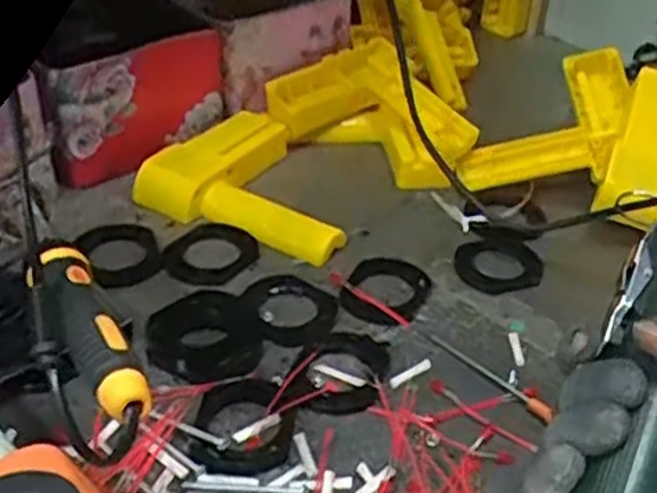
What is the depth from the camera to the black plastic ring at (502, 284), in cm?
53.7
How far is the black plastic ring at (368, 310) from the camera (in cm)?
49.8
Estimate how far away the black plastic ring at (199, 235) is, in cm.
52.1
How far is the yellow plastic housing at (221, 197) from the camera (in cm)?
56.6
